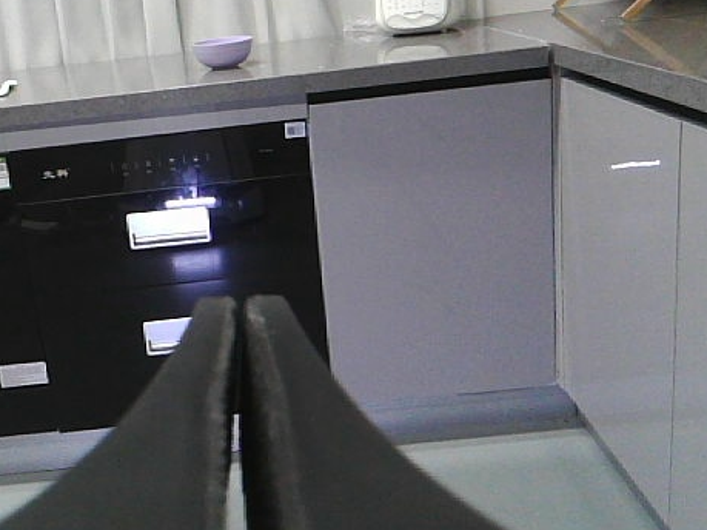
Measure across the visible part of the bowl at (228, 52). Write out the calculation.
Actual size ~ 11.3 cm
Edges: (197, 56), (250, 50)
Apparent size = sqrt((250 - 197)**2 + (56 - 50)**2) = 53 px
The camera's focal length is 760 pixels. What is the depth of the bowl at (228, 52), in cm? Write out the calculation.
Distance from the camera = focal length * actual size / apparent size = 760 * 11.3 / 53 = 162.0 cm
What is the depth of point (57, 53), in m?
2.087
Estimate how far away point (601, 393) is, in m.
1.377
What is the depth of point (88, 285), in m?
1.568
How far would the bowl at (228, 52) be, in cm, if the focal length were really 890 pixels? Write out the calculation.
Distance from the camera = focal length * actual size / apparent size = 890 * 11.3 / 53 = 189.8 cm
